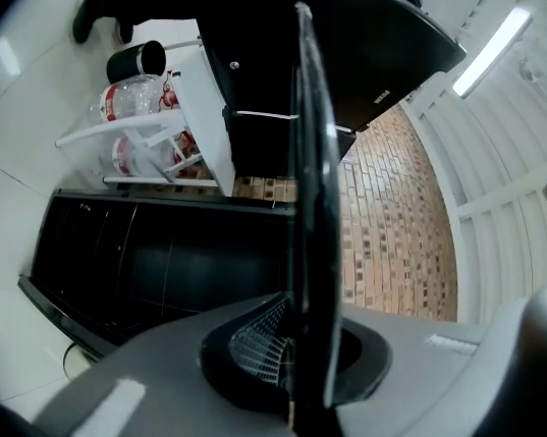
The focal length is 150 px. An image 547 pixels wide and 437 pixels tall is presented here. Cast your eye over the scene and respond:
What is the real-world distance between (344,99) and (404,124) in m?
1.697

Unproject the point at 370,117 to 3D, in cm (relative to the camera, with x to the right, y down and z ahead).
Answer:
(28.2, -30.4, 35.4)

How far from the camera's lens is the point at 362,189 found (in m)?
0.844

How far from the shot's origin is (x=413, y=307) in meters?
0.631

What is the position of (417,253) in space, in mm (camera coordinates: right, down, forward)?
(921, 231, 738)

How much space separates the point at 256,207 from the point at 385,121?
5.495ft

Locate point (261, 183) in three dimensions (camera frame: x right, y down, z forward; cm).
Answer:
(-6.6, -18.4, 80.4)

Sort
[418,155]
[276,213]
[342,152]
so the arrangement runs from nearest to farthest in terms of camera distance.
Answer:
[276,213] < [342,152] < [418,155]

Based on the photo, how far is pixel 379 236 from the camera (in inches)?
29.72

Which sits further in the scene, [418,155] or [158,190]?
[418,155]

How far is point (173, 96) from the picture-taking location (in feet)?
1.498

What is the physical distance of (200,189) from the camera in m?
0.691

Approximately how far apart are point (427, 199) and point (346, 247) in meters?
0.922

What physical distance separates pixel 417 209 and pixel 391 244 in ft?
1.396

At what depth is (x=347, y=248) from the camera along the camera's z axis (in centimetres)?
72.5

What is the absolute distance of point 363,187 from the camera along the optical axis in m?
0.849

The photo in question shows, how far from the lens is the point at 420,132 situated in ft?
3.863

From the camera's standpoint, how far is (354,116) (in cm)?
37.2

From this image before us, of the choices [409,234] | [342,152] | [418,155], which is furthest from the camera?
[418,155]

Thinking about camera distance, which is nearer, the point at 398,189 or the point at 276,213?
the point at 276,213

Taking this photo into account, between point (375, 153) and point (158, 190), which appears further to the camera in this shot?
point (375, 153)

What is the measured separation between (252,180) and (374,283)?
853 mm

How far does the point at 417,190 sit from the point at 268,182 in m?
1.146
